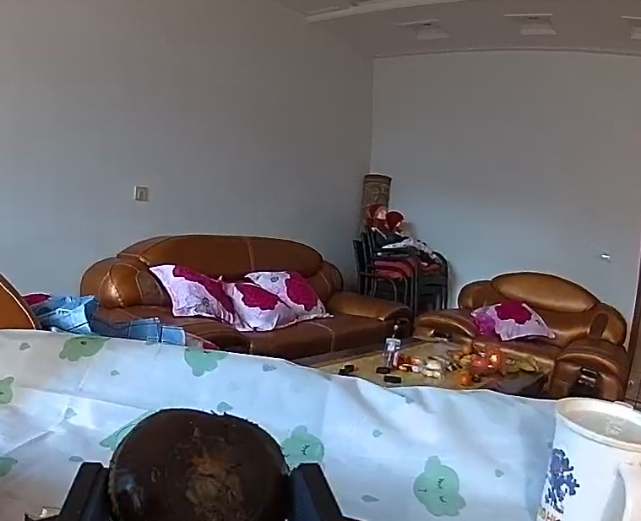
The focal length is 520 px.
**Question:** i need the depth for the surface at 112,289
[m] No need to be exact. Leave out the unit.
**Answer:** 2.5

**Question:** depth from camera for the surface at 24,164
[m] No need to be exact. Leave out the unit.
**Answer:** 2.4

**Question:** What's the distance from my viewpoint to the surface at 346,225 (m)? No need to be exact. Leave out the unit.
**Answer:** 4.7

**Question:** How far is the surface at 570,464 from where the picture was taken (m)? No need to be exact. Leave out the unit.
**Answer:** 0.3

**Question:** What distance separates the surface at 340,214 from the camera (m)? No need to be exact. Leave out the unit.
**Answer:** 4.6

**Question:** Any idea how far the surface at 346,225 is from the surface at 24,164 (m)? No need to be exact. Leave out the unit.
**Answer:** 2.9

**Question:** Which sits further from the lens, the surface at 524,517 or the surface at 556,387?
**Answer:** surface at 556,387

